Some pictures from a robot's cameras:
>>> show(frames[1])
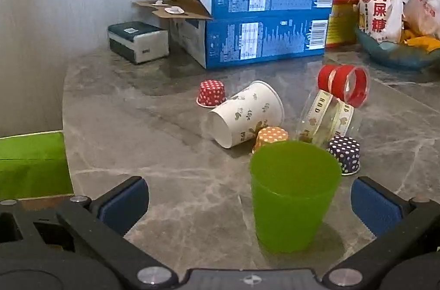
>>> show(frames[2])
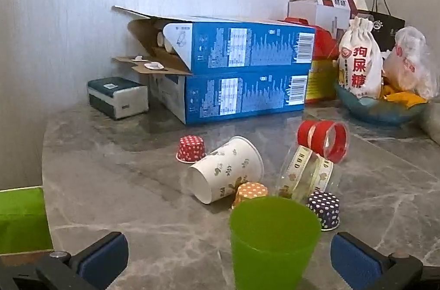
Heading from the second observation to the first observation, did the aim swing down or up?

Down.

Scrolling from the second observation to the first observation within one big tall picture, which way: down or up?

Down.

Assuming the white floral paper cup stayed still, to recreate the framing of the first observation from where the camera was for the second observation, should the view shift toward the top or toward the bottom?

Toward the bottom.

